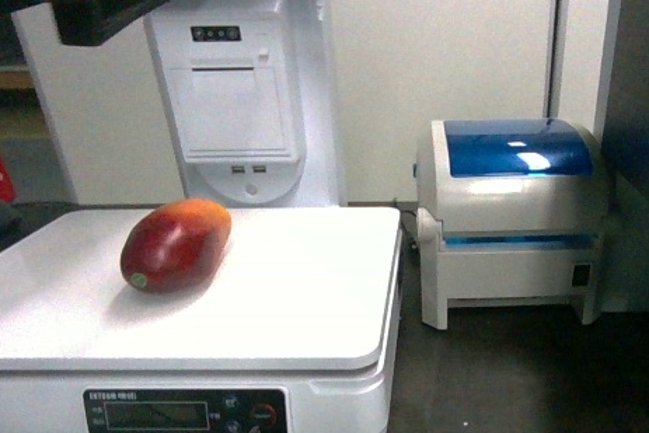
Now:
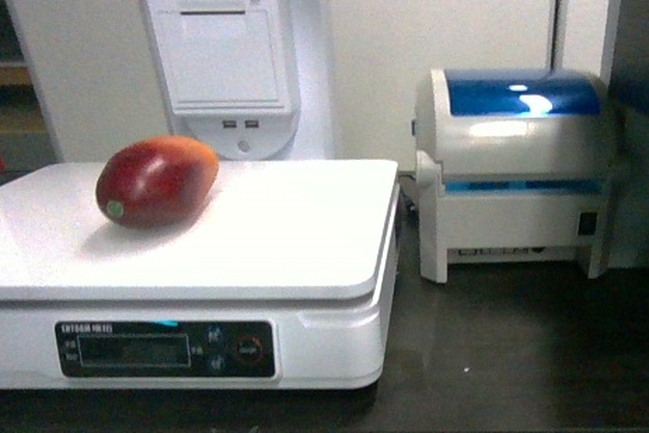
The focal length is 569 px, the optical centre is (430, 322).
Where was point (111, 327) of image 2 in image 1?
[135, 394]
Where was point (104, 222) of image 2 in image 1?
[126, 285]
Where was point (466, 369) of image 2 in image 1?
[465, 422]
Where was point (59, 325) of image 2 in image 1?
[87, 393]
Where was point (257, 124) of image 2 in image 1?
[264, 169]
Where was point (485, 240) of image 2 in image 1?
[484, 290]
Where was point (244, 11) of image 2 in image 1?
[253, 68]
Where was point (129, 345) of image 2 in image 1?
[152, 411]
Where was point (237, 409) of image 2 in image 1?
out of view
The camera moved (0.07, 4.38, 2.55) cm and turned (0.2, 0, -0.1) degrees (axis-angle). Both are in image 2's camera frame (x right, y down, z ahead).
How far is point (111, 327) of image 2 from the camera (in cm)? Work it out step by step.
Same point in image 1: (135, 394)
Lens distortion: small
Corrected for the turn = (135, 394) rotated by (-0.2, 0, 0.1) degrees = (135, 396)
Parallax in y = 396 - 327 = 69 px
Pixels from centre = 396 - 322 = 74 px
Depth = (focal length * move down - pixels from centre * move ahead) / parallax = (569 * 4.38 - 74 * 2.55) / 69 = (2492.22 - 188.7) / 69 = 2303.52 / 69 = 33.4 cm
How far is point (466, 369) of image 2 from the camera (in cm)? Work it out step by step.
Same point in image 1: (465, 422)
Lens distortion: small
Corrected for the turn = (465, 422) rotated by (-0.2, 0, 0.1) degrees = (465, 424)
Parallax in y = 424 - 369 = 55 px
Pixels from centre = 424 - 322 = 102 px
Depth = (focal length * move down - pixels from centre * move ahead) / parallax = (569 * 4.38 - 102 * 2.55) / 55 = (2492.22 - 260.1) / 55 = 2232.12 / 55 = 40.6 cm
